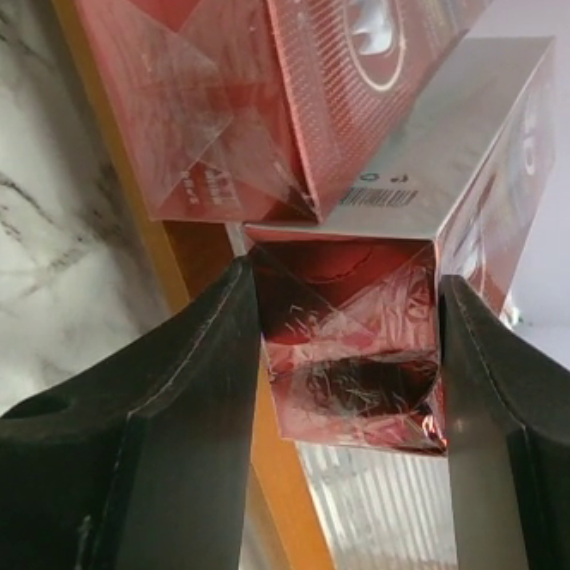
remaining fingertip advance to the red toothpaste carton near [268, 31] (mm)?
roughly 14 millimetres
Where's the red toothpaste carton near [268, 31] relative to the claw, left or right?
left
